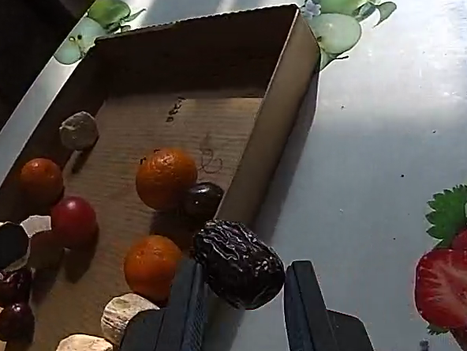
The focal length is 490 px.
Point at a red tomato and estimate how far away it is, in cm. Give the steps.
Location: (72, 217)
Endpoints: (71, 196), (76, 247)
Size in pixels = sqrt((76 - 71)^2 + (247 - 196)^2) = 51 px
Physical size: about 3.1 cm
Depth = focal length * physical size / size in pixels = 490 * 3.1 / 51 = 29.8 cm
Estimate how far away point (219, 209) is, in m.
0.211
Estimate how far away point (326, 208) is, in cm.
22.6
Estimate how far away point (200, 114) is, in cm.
31.2
